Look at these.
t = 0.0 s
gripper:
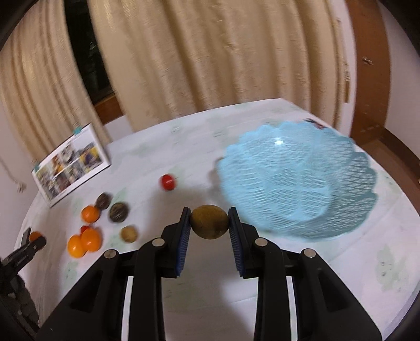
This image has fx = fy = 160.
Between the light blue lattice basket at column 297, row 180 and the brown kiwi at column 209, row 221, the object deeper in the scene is the light blue lattice basket.
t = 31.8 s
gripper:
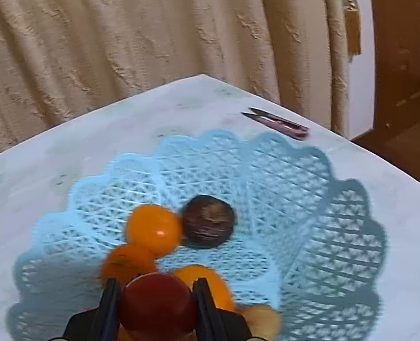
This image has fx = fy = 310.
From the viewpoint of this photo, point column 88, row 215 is 22.0 cm away.
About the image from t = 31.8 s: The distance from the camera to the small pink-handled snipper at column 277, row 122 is 35.2 cm.
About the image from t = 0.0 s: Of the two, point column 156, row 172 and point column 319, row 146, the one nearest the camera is point column 319, row 146.
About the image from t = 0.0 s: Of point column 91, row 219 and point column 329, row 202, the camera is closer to point column 329, row 202.
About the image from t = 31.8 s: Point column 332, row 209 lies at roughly 18.3 cm from the camera.
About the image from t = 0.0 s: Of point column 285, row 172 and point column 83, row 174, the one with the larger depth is point column 83, row 174.
